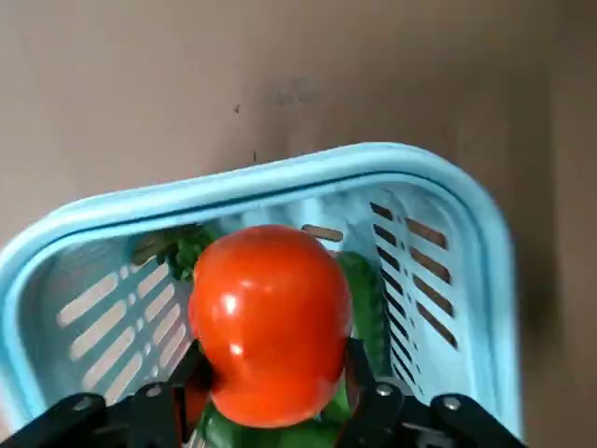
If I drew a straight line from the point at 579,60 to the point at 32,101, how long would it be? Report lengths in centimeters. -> ~39.7 centimeters.
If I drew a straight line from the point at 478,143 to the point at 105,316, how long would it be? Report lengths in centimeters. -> ~27.6 centimeters.
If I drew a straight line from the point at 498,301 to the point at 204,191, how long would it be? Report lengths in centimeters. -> ~11.7 centimeters.
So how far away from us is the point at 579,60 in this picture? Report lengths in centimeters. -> ~26.6 centimeters.
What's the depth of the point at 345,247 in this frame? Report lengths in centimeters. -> ~28.5 centimeters.
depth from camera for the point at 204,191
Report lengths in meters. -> ~0.124 meters.
